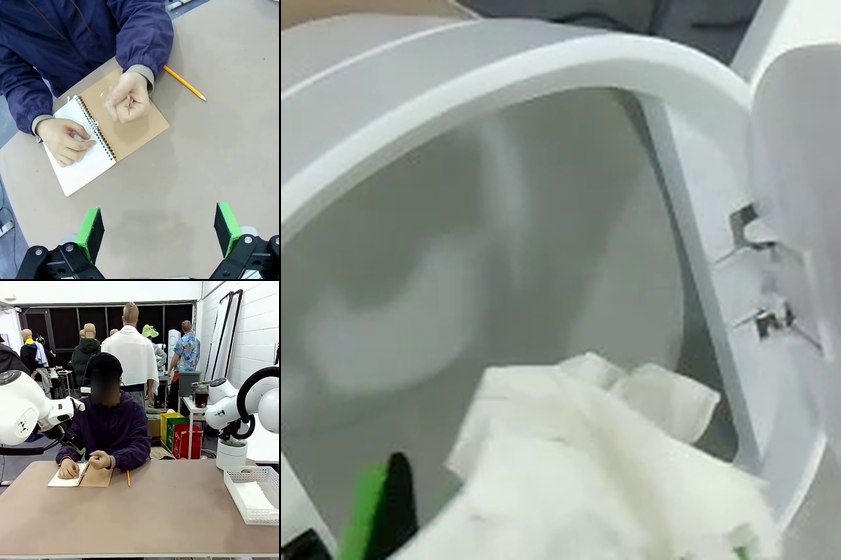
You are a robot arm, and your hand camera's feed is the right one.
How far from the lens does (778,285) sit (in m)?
0.19

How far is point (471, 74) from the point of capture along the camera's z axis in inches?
5.48

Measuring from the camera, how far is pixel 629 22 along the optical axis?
4.408 ft

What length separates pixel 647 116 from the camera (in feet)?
0.58

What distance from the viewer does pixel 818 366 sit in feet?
0.61

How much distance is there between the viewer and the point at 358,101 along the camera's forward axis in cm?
14.3

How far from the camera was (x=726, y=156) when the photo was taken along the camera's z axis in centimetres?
17.5

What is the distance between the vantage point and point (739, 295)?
7.58 inches

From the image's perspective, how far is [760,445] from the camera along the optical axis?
0.21m
